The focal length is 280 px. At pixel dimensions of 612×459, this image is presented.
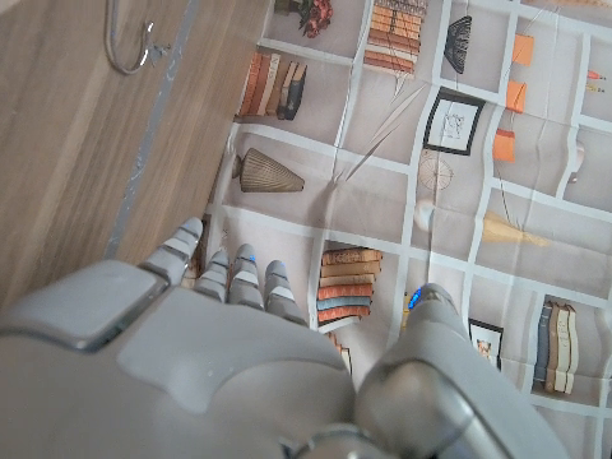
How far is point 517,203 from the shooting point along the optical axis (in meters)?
0.595

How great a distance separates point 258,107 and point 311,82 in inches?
4.48

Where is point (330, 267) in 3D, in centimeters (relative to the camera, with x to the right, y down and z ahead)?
(4.3, 6.5, 53.1)

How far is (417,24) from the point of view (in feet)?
1.973

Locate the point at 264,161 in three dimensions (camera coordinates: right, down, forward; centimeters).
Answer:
(-7.8, -11.5, 51.7)

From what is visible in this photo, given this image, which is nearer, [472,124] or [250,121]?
[250,121]

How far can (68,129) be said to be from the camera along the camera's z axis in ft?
0.491

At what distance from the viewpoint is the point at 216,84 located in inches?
14.78

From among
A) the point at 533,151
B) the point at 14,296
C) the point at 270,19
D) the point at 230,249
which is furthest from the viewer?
the point at 533,151

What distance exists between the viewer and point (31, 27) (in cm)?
11.6

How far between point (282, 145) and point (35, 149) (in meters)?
0.420

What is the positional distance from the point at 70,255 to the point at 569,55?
2.953 feet

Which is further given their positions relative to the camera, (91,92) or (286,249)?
(286,249)

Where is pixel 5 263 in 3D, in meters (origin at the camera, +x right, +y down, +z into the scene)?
(-0.155, 0.016, 0.131)

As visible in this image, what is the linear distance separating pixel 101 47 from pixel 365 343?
1.733 ft

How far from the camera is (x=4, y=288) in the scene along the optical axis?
0.134 m

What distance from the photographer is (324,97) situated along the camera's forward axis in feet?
1.814

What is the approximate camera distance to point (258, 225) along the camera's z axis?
1.662ft

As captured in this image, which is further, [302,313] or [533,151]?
[533,151]

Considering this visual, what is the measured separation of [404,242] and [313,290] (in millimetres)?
184

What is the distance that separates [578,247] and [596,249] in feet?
0.123

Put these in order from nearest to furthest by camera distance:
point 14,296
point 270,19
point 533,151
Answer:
point 14,296 → point 270,19 → point 533,151

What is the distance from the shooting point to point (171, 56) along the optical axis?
9.52 inches
